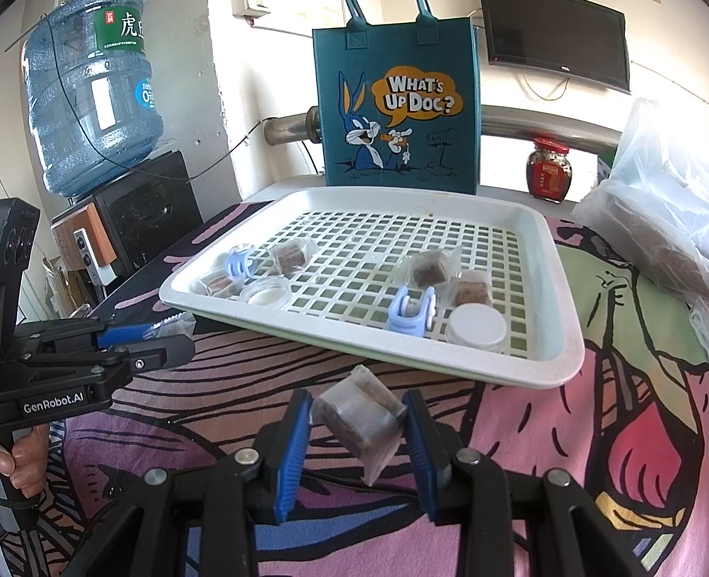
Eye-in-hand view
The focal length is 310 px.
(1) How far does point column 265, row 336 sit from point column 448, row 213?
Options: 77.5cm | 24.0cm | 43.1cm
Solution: 24.0cm
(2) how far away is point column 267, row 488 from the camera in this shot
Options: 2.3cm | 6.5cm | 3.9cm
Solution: 6.5cm
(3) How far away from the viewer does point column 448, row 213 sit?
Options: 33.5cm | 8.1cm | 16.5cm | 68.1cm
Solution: 33.5cm
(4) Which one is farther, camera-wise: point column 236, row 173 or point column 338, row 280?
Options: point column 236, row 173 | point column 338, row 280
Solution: point column 236, row 173
